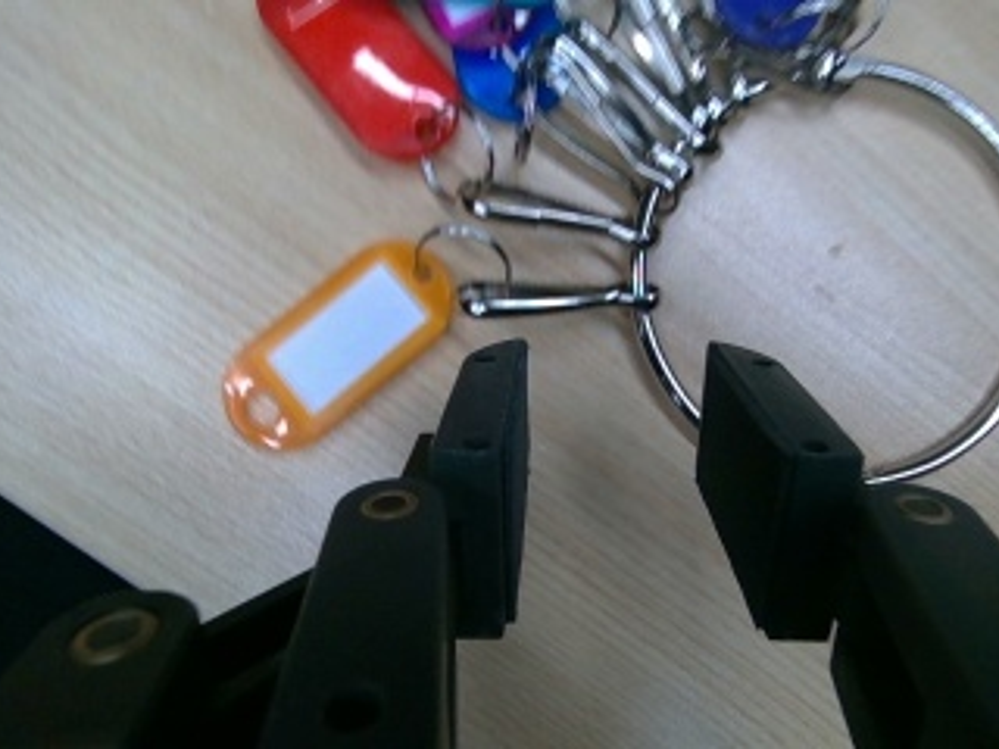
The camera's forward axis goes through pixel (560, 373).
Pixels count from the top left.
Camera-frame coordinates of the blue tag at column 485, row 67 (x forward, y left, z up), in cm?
12.6, 1.4, 5.7
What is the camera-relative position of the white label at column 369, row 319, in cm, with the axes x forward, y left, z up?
12.4, 3.5, 1.0
